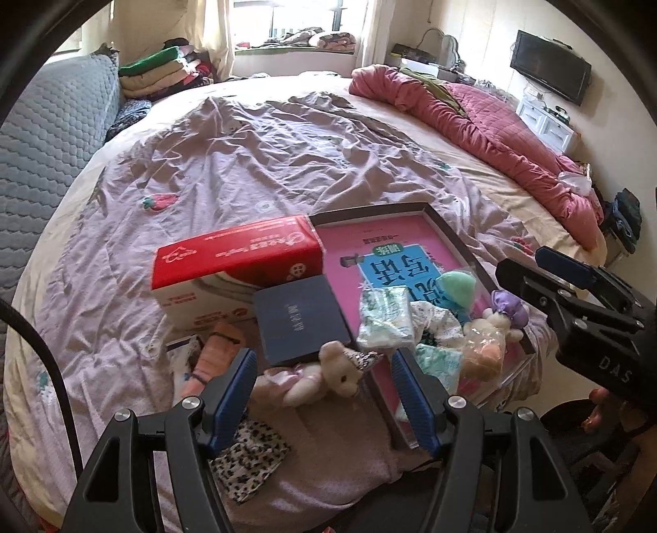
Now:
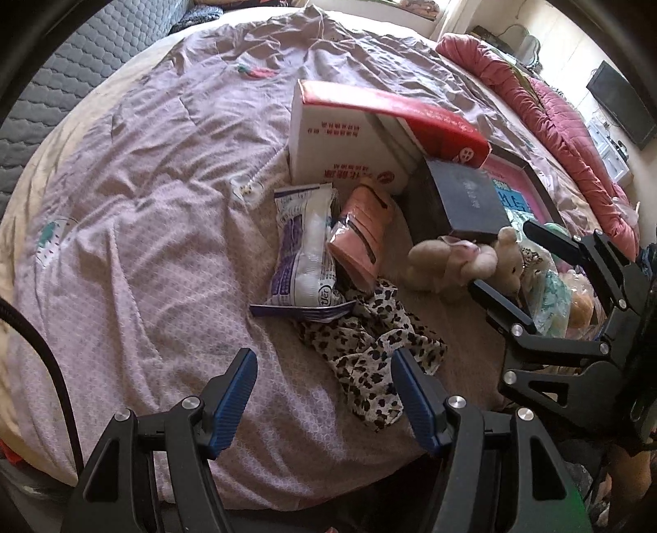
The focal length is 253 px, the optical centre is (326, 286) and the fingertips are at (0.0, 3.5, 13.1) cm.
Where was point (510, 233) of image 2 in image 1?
[330, 350]
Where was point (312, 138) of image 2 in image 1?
[170, 308]
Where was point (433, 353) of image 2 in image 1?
[268, 457]
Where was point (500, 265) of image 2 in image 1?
[326, 379]
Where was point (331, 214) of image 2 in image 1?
[189, 368]
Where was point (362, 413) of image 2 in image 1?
[227, 493]
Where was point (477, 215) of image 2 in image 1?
[300, 338]
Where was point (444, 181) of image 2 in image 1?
[268, 314]
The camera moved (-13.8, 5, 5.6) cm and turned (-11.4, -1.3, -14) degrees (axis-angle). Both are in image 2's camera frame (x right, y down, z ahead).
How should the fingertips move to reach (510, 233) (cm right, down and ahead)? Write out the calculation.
Same point in image 1: (330, 350)
Lens distortion: too large to triangulate
Depth ≈ 15.0 cm
Right of the camera ≈ 13.9 cm
Down from the camera ≈ -4.0 cm
From the fingertips = (right, down, depth) - fingertips = (13.9, -4.0, 15.0) - (0.0, 3.5, 13.1) = (13.9, -7.5, 1.9) cm
Would the fingertips close on that exact spot? no
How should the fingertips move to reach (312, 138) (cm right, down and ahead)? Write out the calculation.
Same point in image 1: (170, 308)
Lens distortion: too large to triangulate
Depth ≈ 16.3 cm
Right of the camera ≈ -1.0 cm
Down from the camera ≈ -11.0 cm
From the fingertips = (right, down, depth) - fingertips = (-1.0, -11.0, 16.3) - (0.0, 3.5, 13.1) = (-1.0, -14.5, 3.2) cm
Would the fingertips close on that exact spot? no
